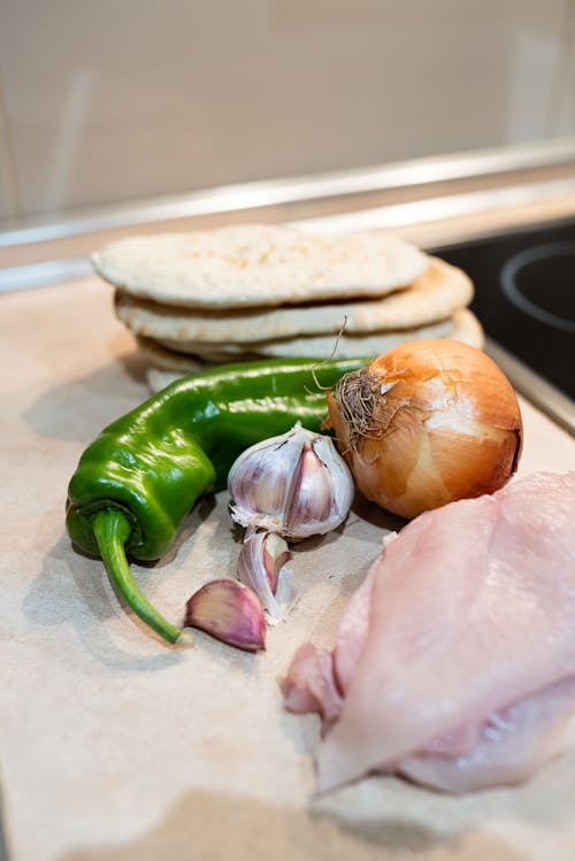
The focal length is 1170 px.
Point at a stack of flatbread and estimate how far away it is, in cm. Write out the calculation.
Position in the image: (280, 297)
Edges: (117, 293), (469, 297)
Apparent span = sqrt((469 - 117)**2 + (297 - 293)**2) = 352 px
Actual span ~ 17.0 cm
Depth = focal length * actual span / apparent span = 1170 * 17.0 / 352 = 56.5 cm
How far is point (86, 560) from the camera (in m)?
0.494
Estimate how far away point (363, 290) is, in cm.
55.2
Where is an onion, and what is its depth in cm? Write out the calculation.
Position in the image: (427, 425)
Edges: (335, 430), (519, 421)
Apparent span = sqrt((519 - 335)**2 + (430 - 421)**2) = 184 px
Actual span ~ 7.7 cm
Depth = focal length * actual span / apparent span = 1170 * 7.7 / 184 = 49.0 cm
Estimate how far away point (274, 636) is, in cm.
46.1
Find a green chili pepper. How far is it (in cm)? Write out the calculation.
Position in the image: (184, 460)
Edges: (83, 550), (363, 359)
Apparent span = sqrt((363 - 83)**2 + (550 - 359)**2) = 339 px
Actual span ~ 14.7 cm
Depth = focal length * actual span / apparent span = 1170 * 14.7 / 339 = 50.7 cm
